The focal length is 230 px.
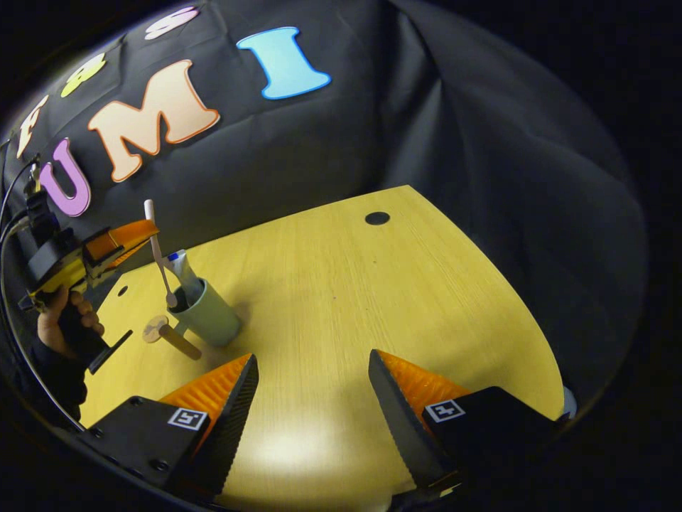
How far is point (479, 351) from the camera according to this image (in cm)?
20.8

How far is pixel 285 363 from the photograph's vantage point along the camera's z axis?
24.8 centimetres

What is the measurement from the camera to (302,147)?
0.50 meters

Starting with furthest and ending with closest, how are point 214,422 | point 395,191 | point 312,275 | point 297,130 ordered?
point 395,191, point 297,130, point 312,275, point 214,422

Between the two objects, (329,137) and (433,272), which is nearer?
(433,272)

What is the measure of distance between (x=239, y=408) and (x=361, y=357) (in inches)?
7.26

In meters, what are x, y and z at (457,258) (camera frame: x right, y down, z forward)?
(0.190, 0.003, 0.335)

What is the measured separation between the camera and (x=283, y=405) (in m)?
0.20

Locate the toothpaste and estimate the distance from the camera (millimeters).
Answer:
(185, 274), 259 millimeters

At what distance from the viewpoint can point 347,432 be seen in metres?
0.17

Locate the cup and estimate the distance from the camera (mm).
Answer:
[207,316], 267 mm

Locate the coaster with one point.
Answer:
(155, 328)

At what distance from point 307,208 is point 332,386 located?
0.50 m

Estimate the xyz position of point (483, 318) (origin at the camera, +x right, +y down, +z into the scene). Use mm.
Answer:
(186, 87, 241)

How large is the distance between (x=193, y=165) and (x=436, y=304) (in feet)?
2.07

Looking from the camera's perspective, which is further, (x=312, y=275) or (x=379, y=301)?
(x=312, y=275)

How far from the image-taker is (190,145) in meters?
0.42

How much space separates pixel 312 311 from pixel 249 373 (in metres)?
0.20

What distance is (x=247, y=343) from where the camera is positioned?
0.28 metres

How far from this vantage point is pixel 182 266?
252 mm
